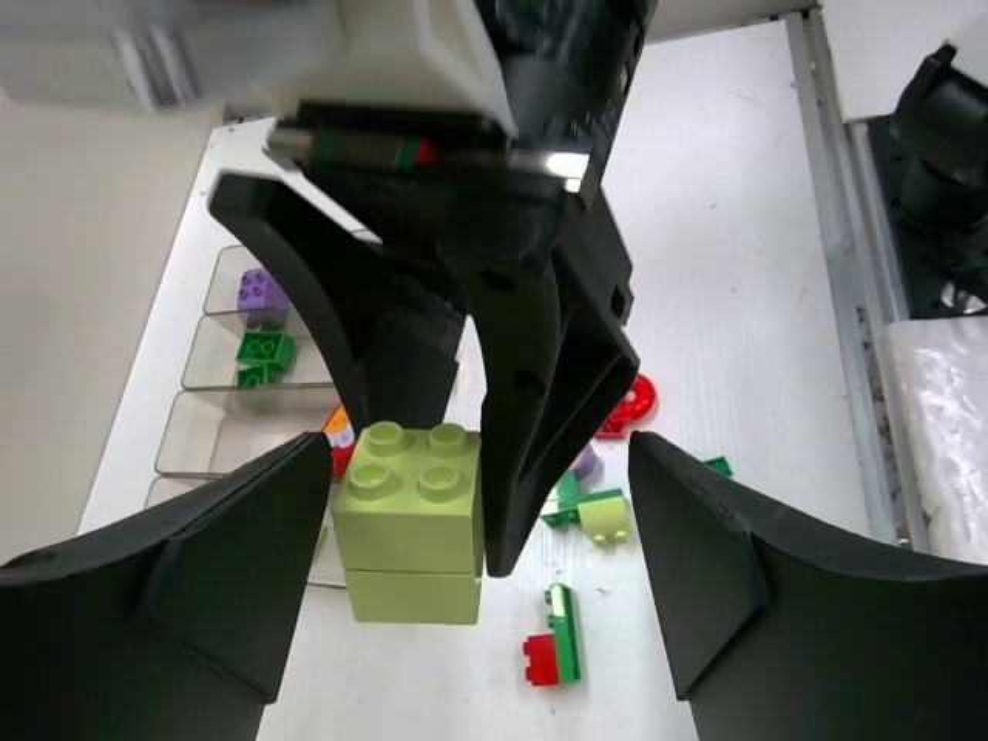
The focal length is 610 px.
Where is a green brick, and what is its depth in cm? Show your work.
Position in the image: (406, 508)
Edge pixels: (339, 495), (479, 500)
Apparent size = sqrt((479 - 339)^2 + (500 - 495)^2) = 140 px
Actual size ≈ 3.2 cm
Distance = focal length * actual size / apparent size = 610 * 3.2 / 140 = 13.9 cm
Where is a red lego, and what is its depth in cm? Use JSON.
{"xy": [541, 647], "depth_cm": 40.5}
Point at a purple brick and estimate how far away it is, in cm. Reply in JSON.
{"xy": [266, 304], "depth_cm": 59.4}
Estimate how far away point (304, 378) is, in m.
0.588
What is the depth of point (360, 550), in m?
0.140
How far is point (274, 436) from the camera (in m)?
0.571
